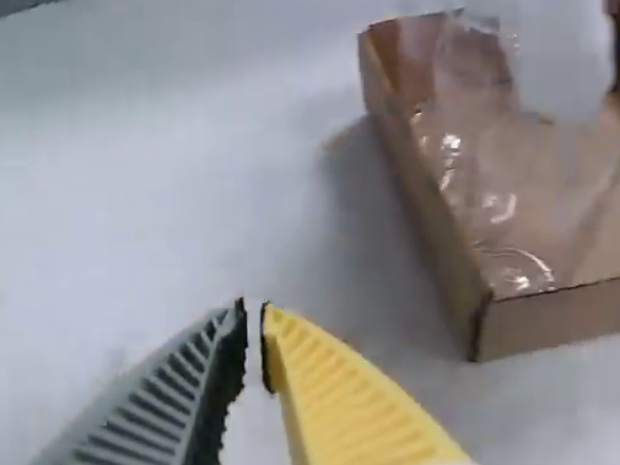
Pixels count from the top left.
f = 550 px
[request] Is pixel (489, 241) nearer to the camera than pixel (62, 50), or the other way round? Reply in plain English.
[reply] Out of pixel (62, 50) and pixel (489, 241), closest to the camera is pixel (489, 241).
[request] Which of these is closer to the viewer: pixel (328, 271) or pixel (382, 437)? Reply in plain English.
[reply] When pixel (328, 271) and pixel (382, 437) are compared by distance to the camera, the closer is pixel (382, 437).
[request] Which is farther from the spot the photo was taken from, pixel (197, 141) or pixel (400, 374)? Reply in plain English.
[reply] Of the two, pixel (197, 141) and pixel (400, 374), the farther is pixel (197, 141).
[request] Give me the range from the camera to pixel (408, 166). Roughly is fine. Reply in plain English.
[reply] The camera sees pixel (408, 166) at a depth of 236 mm.
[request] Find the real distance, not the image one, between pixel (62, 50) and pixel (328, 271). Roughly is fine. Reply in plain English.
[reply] distance from pixel (62, 50) to pixel (328, 271) is roughly 259 mm
